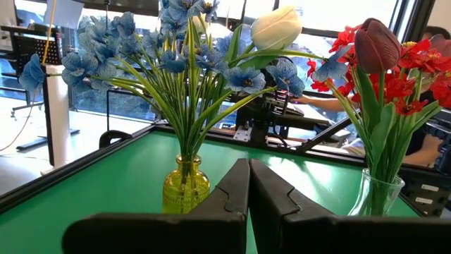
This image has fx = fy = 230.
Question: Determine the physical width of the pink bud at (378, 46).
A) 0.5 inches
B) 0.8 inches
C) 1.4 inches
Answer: C

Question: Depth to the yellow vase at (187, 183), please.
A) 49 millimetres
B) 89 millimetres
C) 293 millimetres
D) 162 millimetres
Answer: C

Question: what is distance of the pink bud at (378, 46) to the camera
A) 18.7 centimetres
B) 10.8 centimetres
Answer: A

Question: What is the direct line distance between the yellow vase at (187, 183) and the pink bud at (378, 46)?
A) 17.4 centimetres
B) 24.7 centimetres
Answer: B

